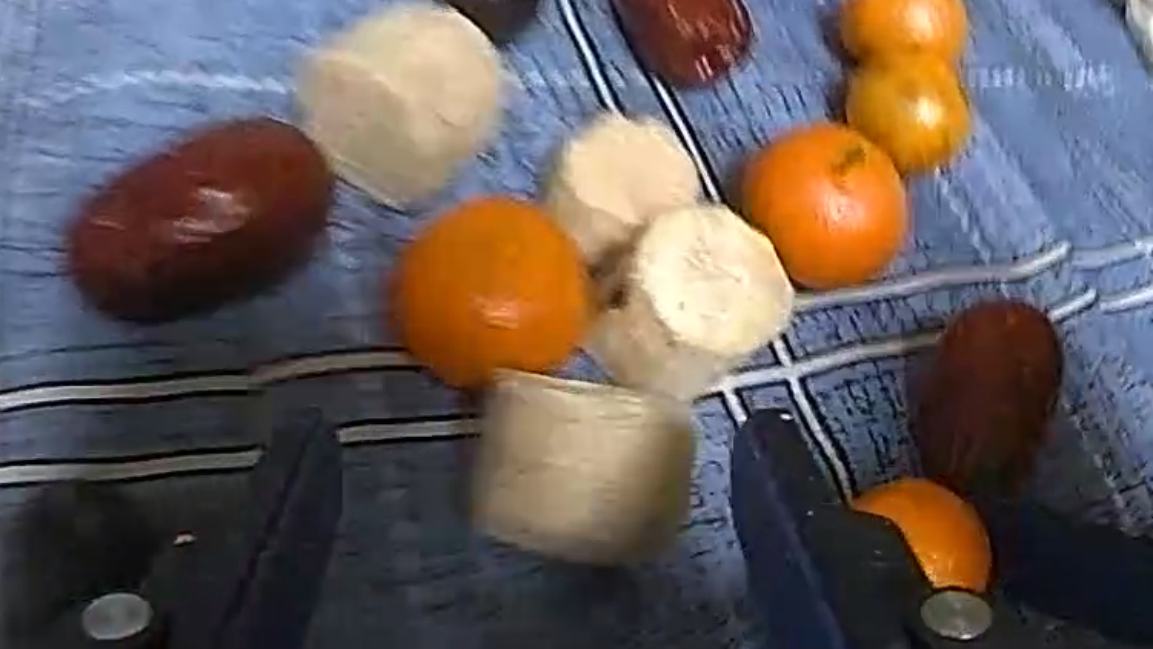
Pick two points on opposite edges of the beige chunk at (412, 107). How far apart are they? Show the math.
True size ≈ 3.5 cm
Edges: (351, 26), (459, 168)
Size in the image = sqrt((459 - 351)^2 + (168 - 26)^2) = 178 px
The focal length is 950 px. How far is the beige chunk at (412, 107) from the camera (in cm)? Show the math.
Distance from the camera = focal length * true size / size in the image = 950 * 3.5 / 178 = 18.7 cm
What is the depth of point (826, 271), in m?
0.191
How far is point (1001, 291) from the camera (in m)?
0.217
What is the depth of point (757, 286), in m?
0.175
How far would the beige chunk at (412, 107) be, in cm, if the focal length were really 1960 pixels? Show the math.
Distance from the camera = focal length * true size / size in the image = 1960 * 3.5 / 178 = 38.5 cm
